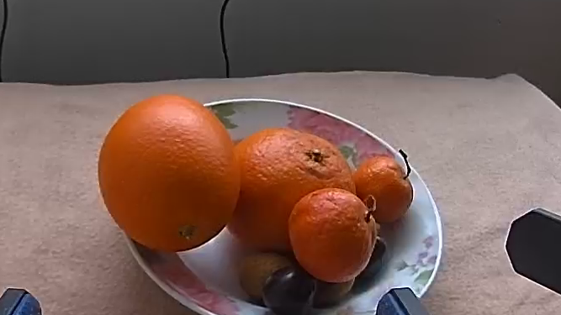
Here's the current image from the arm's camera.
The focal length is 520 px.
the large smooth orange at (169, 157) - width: 6.1 cm
